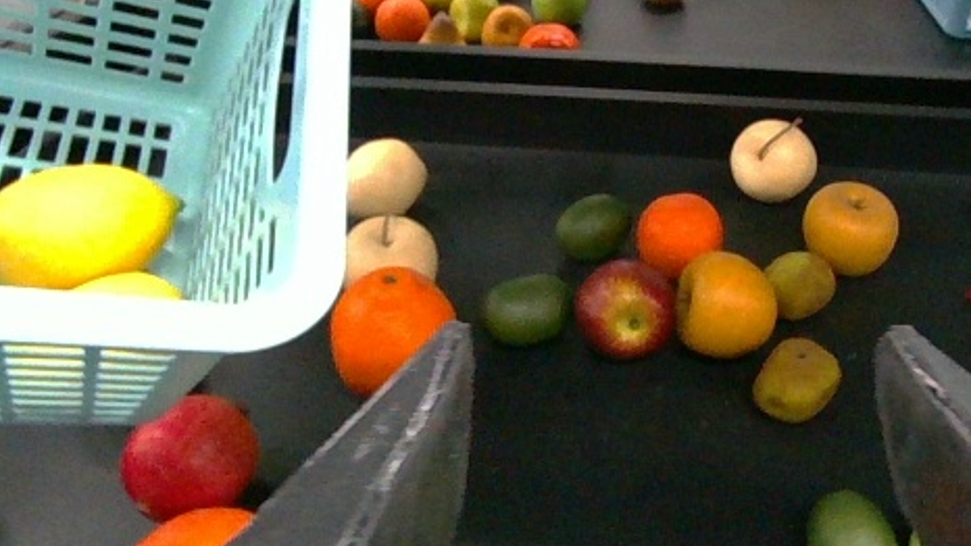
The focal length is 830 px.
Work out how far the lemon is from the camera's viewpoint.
Around 16.6in

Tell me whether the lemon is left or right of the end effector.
Left

